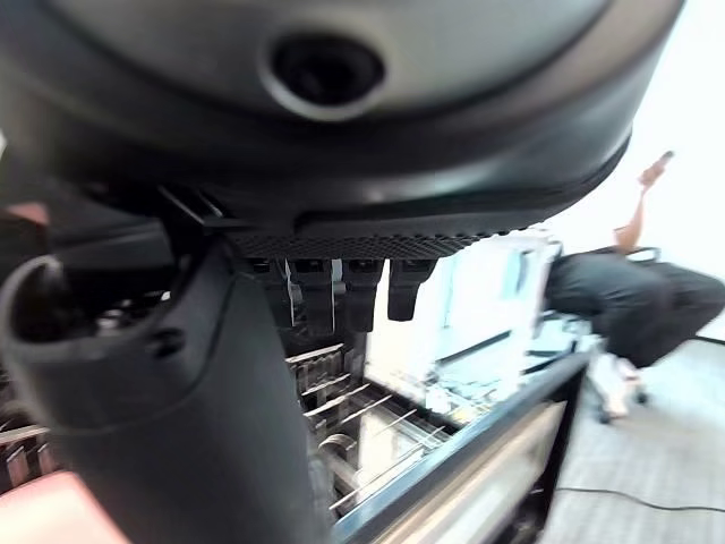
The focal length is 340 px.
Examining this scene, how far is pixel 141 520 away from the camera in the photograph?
0.195 feet

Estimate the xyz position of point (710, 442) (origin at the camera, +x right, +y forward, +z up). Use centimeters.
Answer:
(107.1, 102.3, -48.5)

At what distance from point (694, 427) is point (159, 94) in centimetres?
159.4

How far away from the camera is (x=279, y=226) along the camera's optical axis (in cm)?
6.6

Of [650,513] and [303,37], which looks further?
[650,513]

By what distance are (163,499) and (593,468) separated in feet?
3.94

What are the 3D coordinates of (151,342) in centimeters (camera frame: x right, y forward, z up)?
(-3.0, 4.8, -0.8)

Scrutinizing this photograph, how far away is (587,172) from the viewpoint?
61 millimetres

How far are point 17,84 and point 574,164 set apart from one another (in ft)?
0.27

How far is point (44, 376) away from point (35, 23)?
0.04 m

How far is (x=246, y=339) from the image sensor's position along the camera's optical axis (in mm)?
63

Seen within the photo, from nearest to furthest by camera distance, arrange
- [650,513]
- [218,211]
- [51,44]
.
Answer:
[51,44]
[218,211]
[650,513]

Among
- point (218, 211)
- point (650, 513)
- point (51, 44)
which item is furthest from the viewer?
point (650, 513)

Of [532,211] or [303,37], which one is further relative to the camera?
[532,211]

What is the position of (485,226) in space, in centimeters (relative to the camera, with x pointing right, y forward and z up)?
(2.6, 7.2, 1.2)

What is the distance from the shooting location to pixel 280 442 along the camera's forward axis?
2.82 inches

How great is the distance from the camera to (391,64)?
43 millimetres

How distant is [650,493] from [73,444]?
1235 millimetres

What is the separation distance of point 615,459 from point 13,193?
1305 mm

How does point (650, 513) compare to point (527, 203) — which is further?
point (650, 513)

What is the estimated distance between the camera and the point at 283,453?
0.239 feet

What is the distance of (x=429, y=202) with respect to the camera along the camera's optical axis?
2.51 inches

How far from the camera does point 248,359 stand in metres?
0.06
